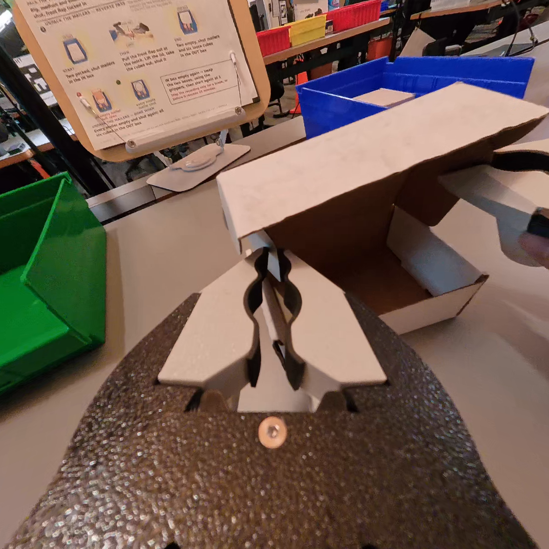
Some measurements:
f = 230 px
Q1. Determine whether the grey table at (166,246) is located at a distance greater than 60 centimeters from the camera. True or false?
A1. false

Q2. Taking depth into account, what's the distance between the grey table at (166,246) and the mailer lid at (356,160) (cm)? Answer in a sentence.
A2. Going straight from the grey table at (166,246) to the mailer lid at (356,160) covers 31.8 centimeters.

Q3. Let me know the depth of the mailer lid at (356,160). Report lengths in cm. Answer in a sentence.
A3. The distance from the camera to the mailer lid at (356,160) is 10.9 centimeters.

Q4. Say which is nearer to the lens: pixel (284,66) or pixel (159,21). Answer in a sentence.
A4. Checking pixel (284,66) against pixel (159,21), the one with less depth is pixel (159,21).

Q5. Pixel (118,153) or pixel (148,193): which one is farther away from the camera? Answer in a sentence.
A5. Depth comparison of pixel (118,153) and pixel (148,193): the farther is pixel (148,193).

Q6. Please identify which of pixel (546,47) and pixel (435,279) is nearest the camera. Answer in a sentence.
A6. Looking at pixel (546,47) and pixel (435,279), what sits nearer the lens is pixel (435,279).

Q7. Does pixel (517,313) sit beyond the 40 centimeters mark from the camera? True or false?
A7. false

